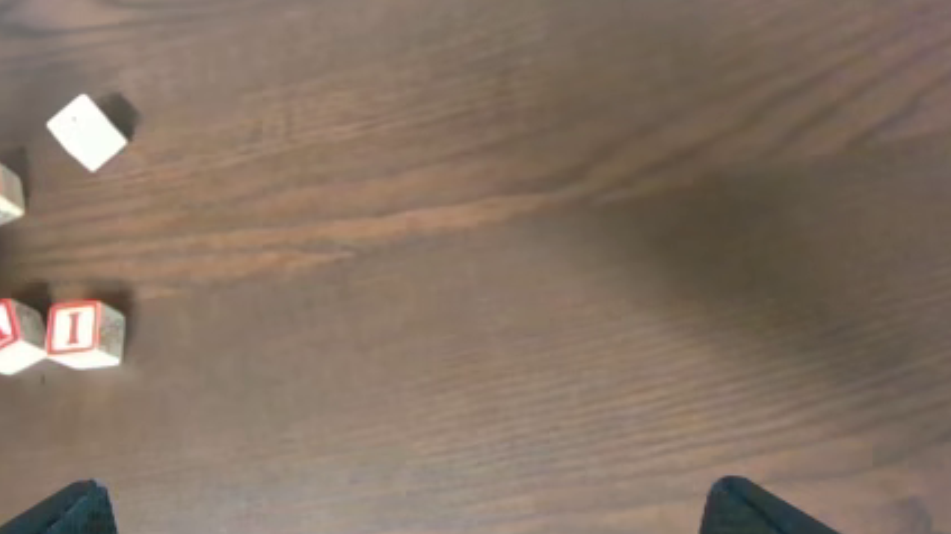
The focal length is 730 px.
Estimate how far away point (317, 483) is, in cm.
38.3
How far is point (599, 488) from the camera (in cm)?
36.1
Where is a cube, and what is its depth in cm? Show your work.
Position in the image: (84, 324)
Edge pixels: (86, 301), (86, 369)
Size in pixels = 369 - 301 = 68 px
Physical size: about 3.9 cm
Distance from the camera = focal length * physical size / size in pixels = 730 * 3.9 / 68 = 41.9 cm
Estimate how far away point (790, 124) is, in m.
0.41
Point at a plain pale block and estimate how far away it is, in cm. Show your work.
Position in the image: (79, 126)
Edge pixels: (64, 107), (108, 158)
Size in pixels = sqrt((108 - 64)^2 + (158 - 107)^2) = 67 px
Physical size: about 4.0 cm
Distance from the camera = focal length * physical size / size in pixels = 730 * 4.0 / 67 = 43.6 cm
